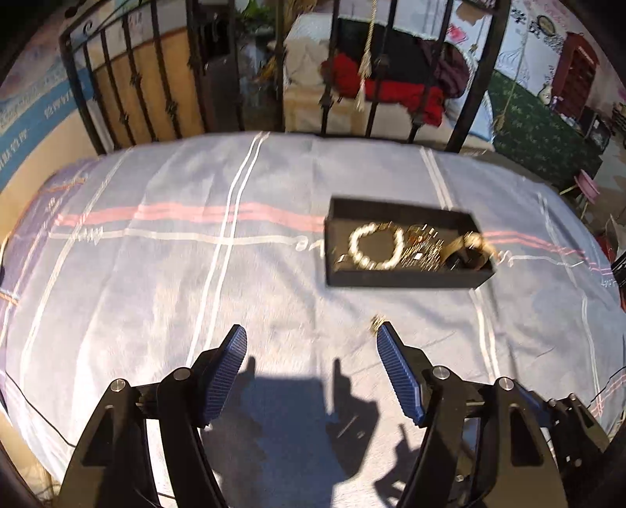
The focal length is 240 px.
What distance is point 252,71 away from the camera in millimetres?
1318

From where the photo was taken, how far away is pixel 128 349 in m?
0.18

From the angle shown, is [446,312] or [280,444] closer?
[280,444]

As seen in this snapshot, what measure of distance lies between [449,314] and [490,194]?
0.901 ft

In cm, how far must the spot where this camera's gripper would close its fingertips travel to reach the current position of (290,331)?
9.2

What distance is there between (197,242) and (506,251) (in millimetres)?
425

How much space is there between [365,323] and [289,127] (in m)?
0.98

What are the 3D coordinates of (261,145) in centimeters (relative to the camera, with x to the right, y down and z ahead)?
(-8.5, -19.7, 36.2)

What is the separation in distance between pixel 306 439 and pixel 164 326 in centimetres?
17.0

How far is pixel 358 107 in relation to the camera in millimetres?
448

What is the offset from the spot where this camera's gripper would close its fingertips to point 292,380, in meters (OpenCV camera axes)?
(-0.017, 0.067, 0.060)

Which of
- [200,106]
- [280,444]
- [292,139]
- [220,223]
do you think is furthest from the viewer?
[200,106]

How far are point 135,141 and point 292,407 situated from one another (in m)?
0.93

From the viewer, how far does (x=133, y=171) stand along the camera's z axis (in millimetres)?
328

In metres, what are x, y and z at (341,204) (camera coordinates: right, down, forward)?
(0.034, -0.067, 0.270)

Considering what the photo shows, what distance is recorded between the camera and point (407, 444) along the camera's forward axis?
155mm

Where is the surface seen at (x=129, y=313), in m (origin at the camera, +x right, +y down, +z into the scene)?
(-0.197, 0.054, 0.200)

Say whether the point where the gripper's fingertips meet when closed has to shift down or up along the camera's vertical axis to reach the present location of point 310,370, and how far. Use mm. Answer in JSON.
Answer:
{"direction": "down", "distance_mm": 60}

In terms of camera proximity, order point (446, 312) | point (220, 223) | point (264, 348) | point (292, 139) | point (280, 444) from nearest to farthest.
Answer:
1. point (280, 444)
2. point (264, 348)
3. point (446, 312)
4. point (220, 223)
5. point (292, 139)

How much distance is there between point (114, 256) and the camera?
0.24 meters

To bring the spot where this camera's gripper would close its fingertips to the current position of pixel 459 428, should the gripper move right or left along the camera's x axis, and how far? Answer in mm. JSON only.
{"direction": "right", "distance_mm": 41}

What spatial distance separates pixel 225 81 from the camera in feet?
2.81

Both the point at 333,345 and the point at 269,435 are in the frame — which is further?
the point at 333,345

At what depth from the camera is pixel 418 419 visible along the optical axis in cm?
5.9

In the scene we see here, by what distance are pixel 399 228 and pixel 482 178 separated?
0.858 ft

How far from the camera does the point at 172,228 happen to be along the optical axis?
10.36 inches

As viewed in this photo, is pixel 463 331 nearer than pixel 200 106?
Yes
